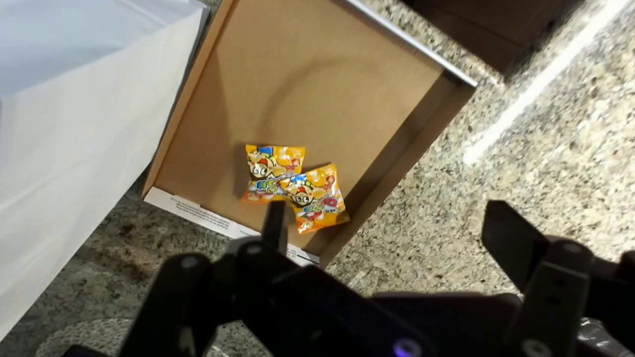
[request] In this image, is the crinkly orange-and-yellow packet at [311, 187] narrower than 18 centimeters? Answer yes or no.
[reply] Yes.
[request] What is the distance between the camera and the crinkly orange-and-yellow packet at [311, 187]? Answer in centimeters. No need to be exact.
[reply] 58 centimeters.
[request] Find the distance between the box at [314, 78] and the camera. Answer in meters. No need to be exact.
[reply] 0.50 meters.
